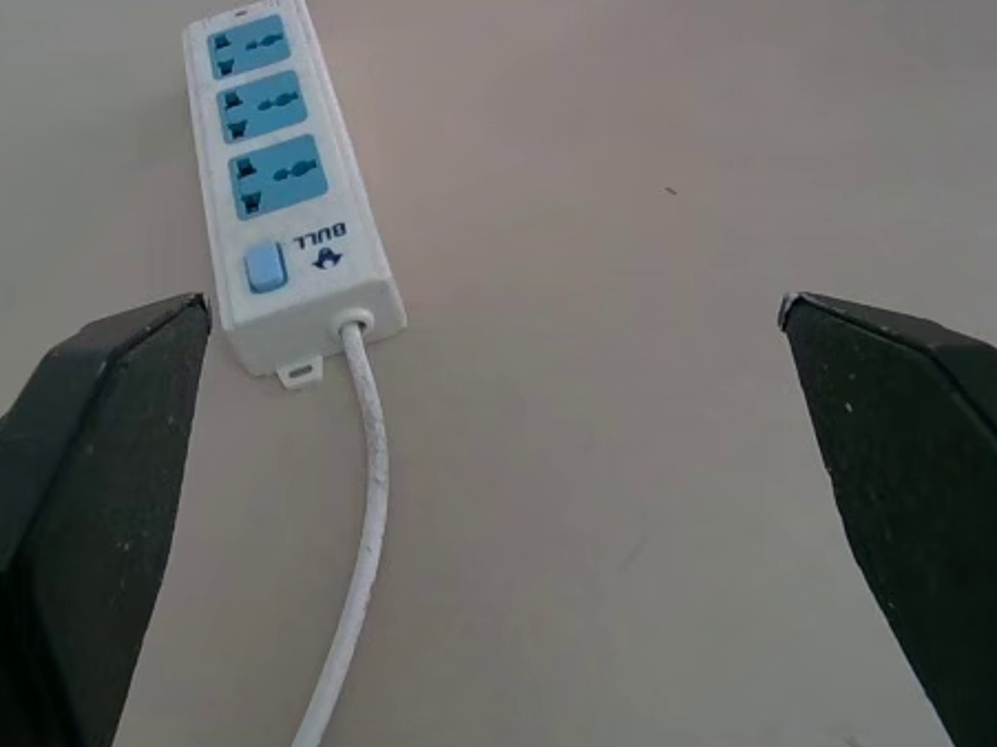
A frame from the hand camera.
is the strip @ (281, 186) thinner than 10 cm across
Yes.

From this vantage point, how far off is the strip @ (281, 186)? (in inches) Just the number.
11.0

